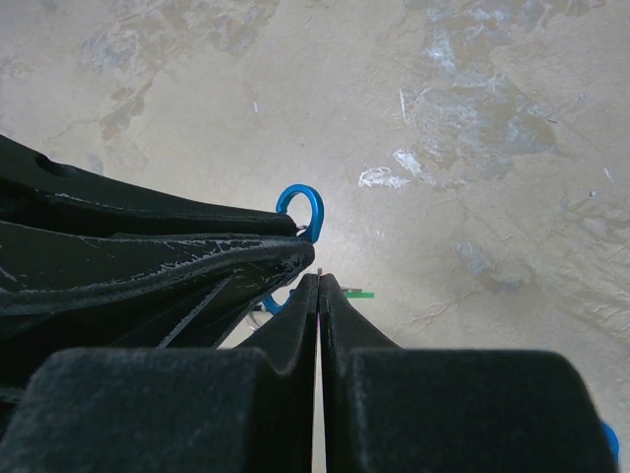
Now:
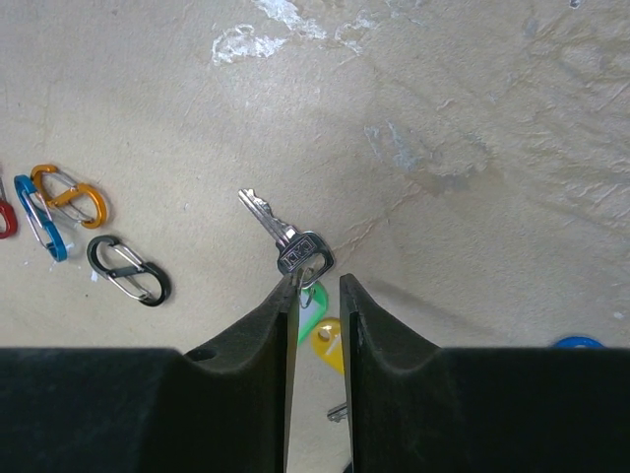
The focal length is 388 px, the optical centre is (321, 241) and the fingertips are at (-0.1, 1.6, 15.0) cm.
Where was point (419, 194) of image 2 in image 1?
[482, 291]
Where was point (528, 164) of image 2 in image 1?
[559, 283]
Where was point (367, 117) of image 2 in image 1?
[454, 236]
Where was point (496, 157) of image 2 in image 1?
[538, 275]
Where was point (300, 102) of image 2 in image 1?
[411, 219]
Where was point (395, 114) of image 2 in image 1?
[473, 237]
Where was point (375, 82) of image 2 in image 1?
[463, 215]
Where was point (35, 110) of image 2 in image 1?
[225, 189]
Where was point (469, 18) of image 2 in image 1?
[526, 191]
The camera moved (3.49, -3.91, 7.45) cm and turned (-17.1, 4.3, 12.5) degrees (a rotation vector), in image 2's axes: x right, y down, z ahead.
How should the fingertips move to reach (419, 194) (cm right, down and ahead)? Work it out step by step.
In image 1: (482, 291)
Lens distortion: small
Without the rotation = (482, 291) rotated by (17.1, -4.3, -12.5) degrees = (446, 142)
Shift in y = 142 - 194 = -52 px
Pixels from centre = 142 - 241 = -99 px
Depth = (focal length * move down - pixels from centre * move ahead) / shift = (388 * (-3.91) - (-99) * 7.45) / (-52) = (-1517.08 - (-737.55)) / (-52) = -779.53 / (-52) = 15.0 cm
Right of the camera = (x - centre x) * depth / focal length = (419 - 321) * 15.0 / 388 = 3.8 cm
Down from the camera = (y - centre y) * depth / focal length = (194 - 241) * 15.0 / 388 = -1.8 cm
From the fingertips = (right, down, depth) - fingertips = (3.8, -1.8, 15.0) - (-0.1, 1.6, 15.0) = (3.9, -3.4, 0.0) cm
Would closing now pinch that exact spot? no
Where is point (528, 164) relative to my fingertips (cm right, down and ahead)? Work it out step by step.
In image 1: (559, 283)
Lens distortion: small
Without the rotation = (559, 283) rotated by (17.1, -4.3, -12.5) degrees = (518, 118)
Shift in y = 118 - 164 = -46 px
Pixels from centre = 118 - 241 = -123 px
Depth = (focal length * move down - pixels from centre * move ahead) / shift = (388 * (-3.91) - (-123) * 7.45) / (-46) = (-1517.08 - (-916.35)) / (-46) = -600.73 / (-46) = 13.1 cm
Right of the camera = (x - centre x) * depth / focal length = (528 - 321) * 13.1 / 388 = 7.0 cm
Down from the camera = (y - centre y) * depth / focal length = (164 - 241) * 13.1 / 388 = -2.6 cm
From the fingertips = (right, down, depth) - fingertips = (7.0, -2.6, 13.1) - (-0.1, 1.6, 15.0) = (7.1, -4.2, -1.9) cm
Would closing now pinch that exact spot? no
